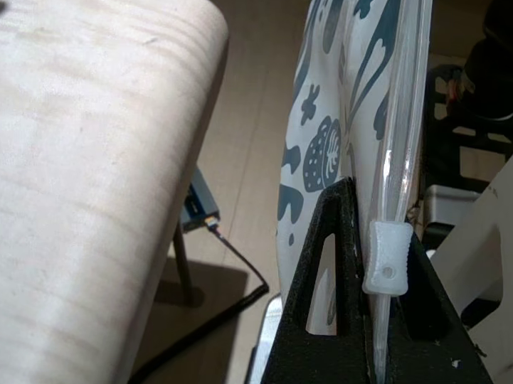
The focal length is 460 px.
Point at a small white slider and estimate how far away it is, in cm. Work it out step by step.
Pixel: (386, 258)
Edges: (384, 295), (391, 221)
Size in pixels = √((391 − 384)² + (295 − 221)²) = 74 px
Actual size ≈ 1.5 cm
Depth = focal length × actual size / size in pixels = 460 × 1.5 / 74 = 9.3 cm
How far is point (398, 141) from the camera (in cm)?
10.2
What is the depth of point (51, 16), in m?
0.334
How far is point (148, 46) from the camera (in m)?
0.337
